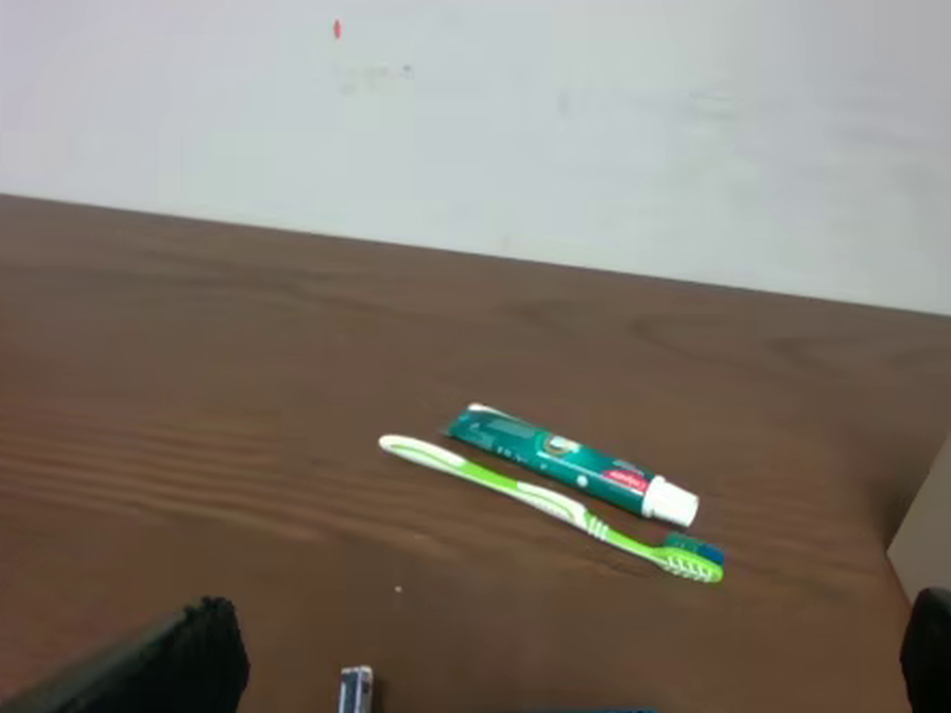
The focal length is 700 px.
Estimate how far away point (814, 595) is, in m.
0.323
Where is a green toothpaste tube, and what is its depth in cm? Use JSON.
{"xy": [587, 469], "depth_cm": 35.6}
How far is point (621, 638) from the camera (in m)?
0.291
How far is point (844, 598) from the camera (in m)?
0.324
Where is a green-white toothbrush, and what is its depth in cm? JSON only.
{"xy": [688, 559], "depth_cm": 32.3}
